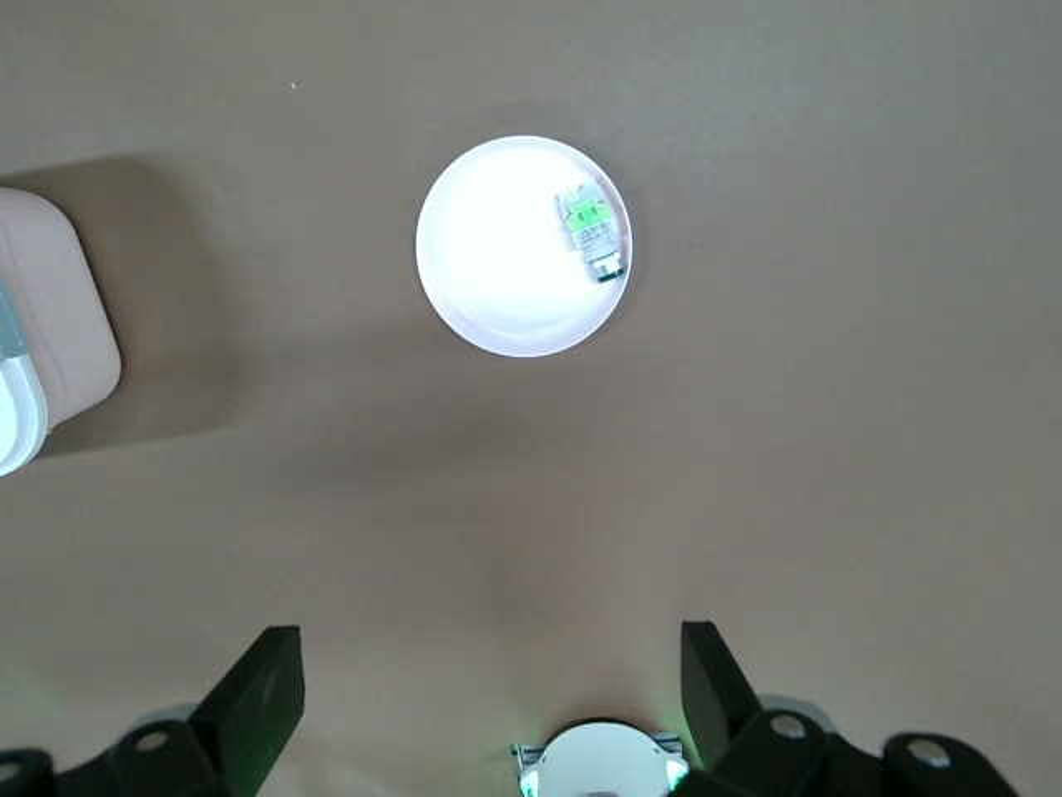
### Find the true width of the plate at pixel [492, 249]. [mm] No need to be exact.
183 mm

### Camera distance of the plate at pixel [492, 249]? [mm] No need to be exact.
558 mm

